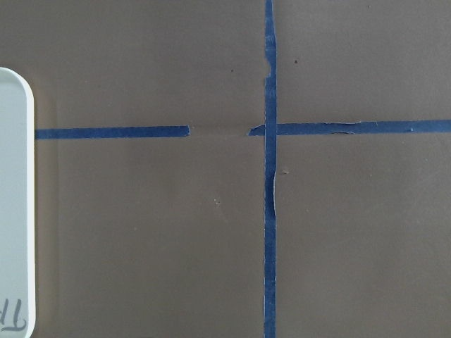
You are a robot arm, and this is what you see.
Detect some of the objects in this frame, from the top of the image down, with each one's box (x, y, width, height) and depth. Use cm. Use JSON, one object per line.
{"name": "blue tape strip", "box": [264, 0, 13, 338], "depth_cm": 28.1}
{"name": "blue tape strip", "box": [248, 120, 203, 16], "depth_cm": 26.3}
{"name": "blue tape strip", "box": [35, 126, 155, 13], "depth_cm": 29.5}

